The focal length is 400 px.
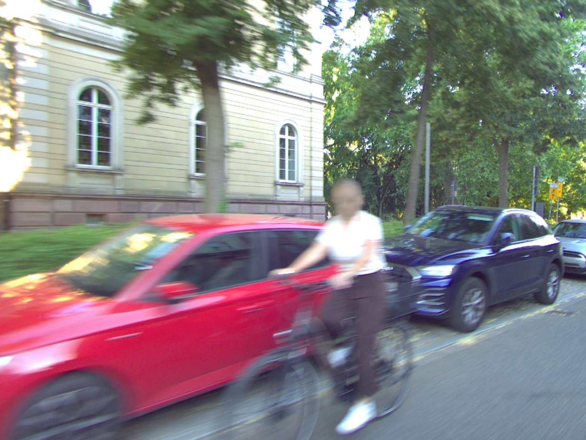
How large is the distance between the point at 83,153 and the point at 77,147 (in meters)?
0.37

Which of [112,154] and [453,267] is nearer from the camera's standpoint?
[453,267]

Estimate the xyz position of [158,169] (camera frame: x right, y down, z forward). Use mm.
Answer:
(-6159, -2253, 18746)

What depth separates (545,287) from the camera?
22.6 ft

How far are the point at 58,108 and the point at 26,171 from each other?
2697 millimetres

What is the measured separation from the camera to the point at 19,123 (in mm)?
15399

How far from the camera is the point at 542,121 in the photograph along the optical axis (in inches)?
569

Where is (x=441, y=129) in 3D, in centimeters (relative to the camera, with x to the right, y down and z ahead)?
(643, -379, 1719)

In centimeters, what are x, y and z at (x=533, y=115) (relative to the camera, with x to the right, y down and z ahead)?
(928, -387, 1513)

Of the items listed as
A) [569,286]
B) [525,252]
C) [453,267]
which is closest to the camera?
[453,267]

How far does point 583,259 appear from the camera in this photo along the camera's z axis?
940 cm

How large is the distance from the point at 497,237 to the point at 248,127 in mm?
17508

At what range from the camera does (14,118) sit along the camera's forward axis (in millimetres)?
15825

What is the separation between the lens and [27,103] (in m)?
15.5

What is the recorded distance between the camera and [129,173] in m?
18.0

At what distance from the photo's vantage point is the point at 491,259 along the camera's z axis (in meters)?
5.47

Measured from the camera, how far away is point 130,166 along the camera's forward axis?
17983 millimetres

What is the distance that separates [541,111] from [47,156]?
18645mm

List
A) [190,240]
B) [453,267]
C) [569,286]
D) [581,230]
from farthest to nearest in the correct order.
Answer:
[581,230]
[569,286]
[453,267]
[190,240]

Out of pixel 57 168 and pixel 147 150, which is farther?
pixel 147 150

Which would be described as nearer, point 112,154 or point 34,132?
point 34,132

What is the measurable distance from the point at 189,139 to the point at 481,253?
106ft

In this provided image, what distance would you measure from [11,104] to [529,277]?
59.3ft
